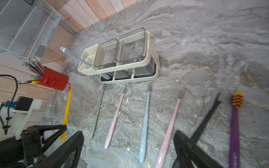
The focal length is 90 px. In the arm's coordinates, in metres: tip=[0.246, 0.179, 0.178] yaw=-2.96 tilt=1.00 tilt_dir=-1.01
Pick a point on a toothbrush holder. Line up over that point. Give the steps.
Toothbrush holder: at (146, 79)
Where the gripper would land: (165, 132)
Offset right in the picture ~ -0.031 m
Offset up in the picture ~ 0.137 m
Picture right, in the arm's axes = (cos(yaw), sin(yaw)) = (cos(-2.96), sin(-2.96)) = (-0.984, -0.181)
Picture up, in the arm's axes = (-sin(yaw), cos(yaw)) = (0.181, -0.984)
Move = offset right * picture right + offset up * picture up = -0.031 * (-0.984, -0.181) + 0.137 * (0.181, -0.984) = (0.055, -0.129) m
Target = tip + move = (0.246, 0.179) + (0.055, -0.129) = (0.301, 0.050) m
Length of the move = sqrt(0.055**2 + (-0.129)**2) = 0.140 m
Already lined up (within 0.02 m)? 0.140 >= 0.02, so no
